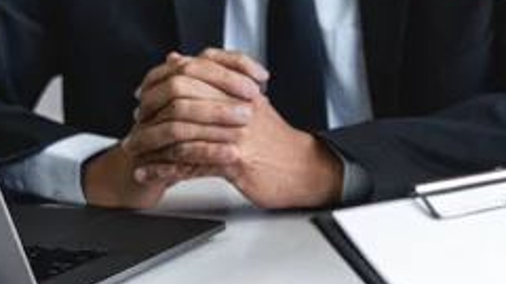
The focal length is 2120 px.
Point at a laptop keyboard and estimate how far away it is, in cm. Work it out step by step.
Location: (57, 261)
Endpoints: (30, 264), (104, 255)
Apparent size = √((104 - 30)² + (264 - 255)²) = 75 px
Physical size ≈ 6.0 cm
Distance from the camera = focal length × physical size / apparent size = 2120 × 6.0 / 75 = 169.6 cm
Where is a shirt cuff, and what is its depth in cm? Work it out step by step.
Location: (55, 169)
Endpoints: (5, 188), (117, 142)
Apparent size = √((117 - 5)² + (188 - 142)²) = 121 px
Physical size ≈ 11.2 cm
Distance from the camera = focal length × physical size / apparent size = 2120 × 11.2 / 121 = 196.2 cm
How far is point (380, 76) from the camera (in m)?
2.14
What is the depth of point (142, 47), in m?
2.14
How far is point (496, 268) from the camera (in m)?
1.33
